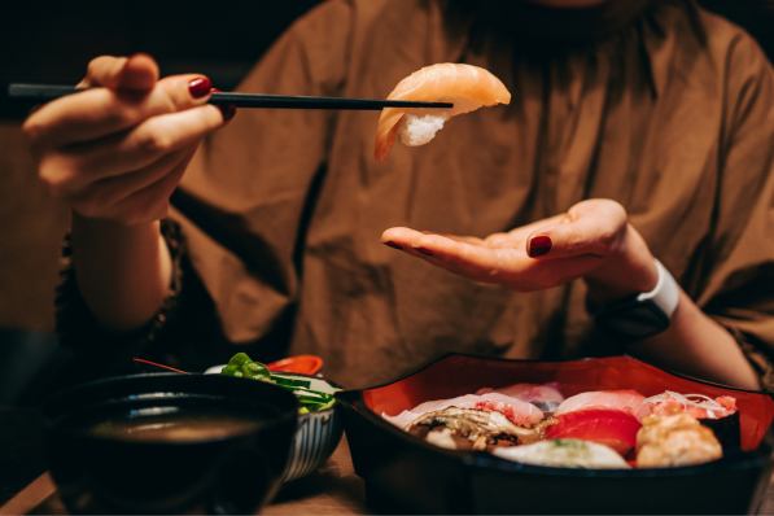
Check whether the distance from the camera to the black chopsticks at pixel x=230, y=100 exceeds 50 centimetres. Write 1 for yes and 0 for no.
0
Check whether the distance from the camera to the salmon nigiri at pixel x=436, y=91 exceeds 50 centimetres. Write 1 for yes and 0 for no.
0
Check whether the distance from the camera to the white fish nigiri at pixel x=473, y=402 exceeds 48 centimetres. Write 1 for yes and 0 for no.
0
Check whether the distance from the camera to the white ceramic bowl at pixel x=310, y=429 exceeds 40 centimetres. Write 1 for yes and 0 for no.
0
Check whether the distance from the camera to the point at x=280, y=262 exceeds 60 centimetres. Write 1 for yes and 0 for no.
0
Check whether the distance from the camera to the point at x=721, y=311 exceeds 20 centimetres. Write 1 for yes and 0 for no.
1
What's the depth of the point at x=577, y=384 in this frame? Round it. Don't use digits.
Thirty-four centimetres
